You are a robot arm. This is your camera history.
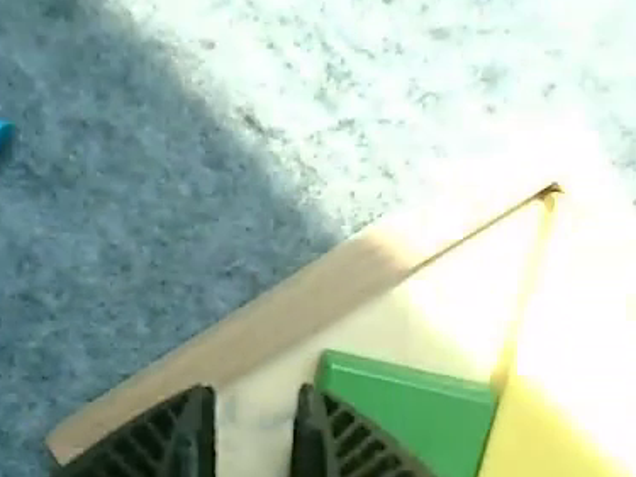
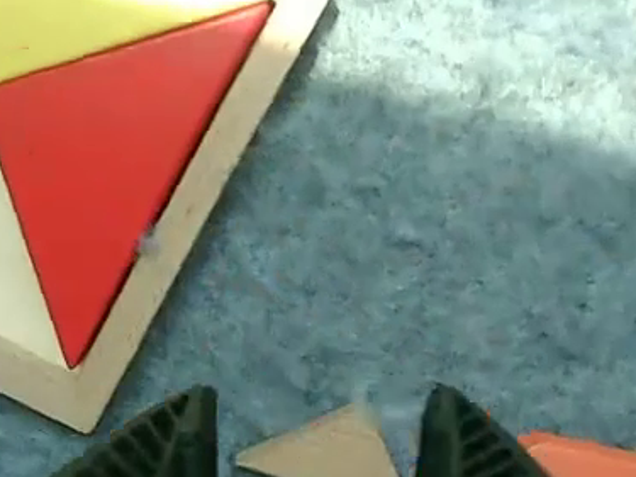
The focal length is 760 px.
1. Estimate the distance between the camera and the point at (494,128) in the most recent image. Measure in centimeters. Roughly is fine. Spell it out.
Nineteen centimetres
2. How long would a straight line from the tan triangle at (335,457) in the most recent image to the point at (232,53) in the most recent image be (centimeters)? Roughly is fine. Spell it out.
Ten centimetres
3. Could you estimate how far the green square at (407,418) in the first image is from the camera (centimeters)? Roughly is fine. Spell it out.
Fifteen centimetres
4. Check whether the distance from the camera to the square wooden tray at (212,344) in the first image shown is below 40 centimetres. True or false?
True
